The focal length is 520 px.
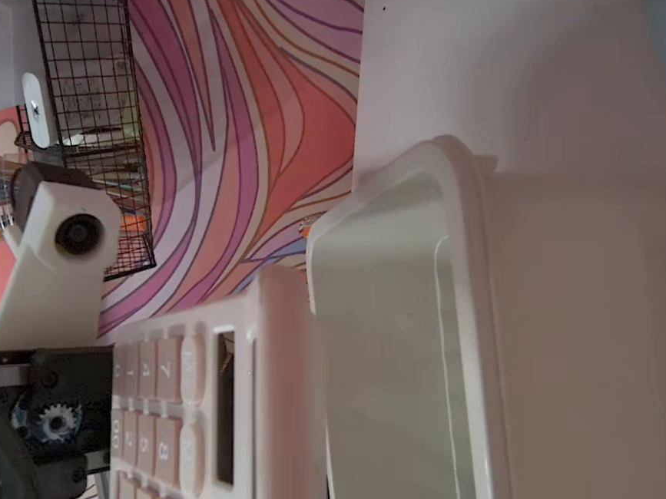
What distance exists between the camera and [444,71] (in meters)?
0.488

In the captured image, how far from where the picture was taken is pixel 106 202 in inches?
9.65

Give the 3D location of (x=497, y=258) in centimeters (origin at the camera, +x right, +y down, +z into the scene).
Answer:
(6.5, 0.5, 21.5)

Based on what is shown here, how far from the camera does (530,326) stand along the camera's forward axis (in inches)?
8.55

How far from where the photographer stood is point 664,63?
277 mm

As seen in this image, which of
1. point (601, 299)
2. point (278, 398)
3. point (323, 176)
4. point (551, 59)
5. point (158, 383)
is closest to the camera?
point (278, 398)

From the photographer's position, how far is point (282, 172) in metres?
0.717

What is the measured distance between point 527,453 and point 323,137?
564mm

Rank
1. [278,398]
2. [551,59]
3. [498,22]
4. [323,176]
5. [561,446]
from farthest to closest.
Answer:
[323,176], [498,22], [551,59], [561,446], [278,398]

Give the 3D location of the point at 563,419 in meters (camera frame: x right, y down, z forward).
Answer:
(0.097, 0.068, 0.219)

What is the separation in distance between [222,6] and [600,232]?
529 mm

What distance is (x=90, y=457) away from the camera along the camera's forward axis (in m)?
0.238

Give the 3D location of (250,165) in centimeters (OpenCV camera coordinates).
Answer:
(-11.3, -9.9, 70.0)

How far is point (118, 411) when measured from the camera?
8.15 inches

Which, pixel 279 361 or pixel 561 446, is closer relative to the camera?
pixel 279 361

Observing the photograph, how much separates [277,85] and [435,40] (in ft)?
0.801

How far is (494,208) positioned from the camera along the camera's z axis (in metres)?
0.220

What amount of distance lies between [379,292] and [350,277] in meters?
0.026

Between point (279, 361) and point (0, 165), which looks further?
point (0, 165)

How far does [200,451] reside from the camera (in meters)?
0.127

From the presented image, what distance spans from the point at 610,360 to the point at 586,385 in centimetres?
1.8

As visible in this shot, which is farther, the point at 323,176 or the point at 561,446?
the point at 323,176

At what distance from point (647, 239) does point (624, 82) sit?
4.01 inches
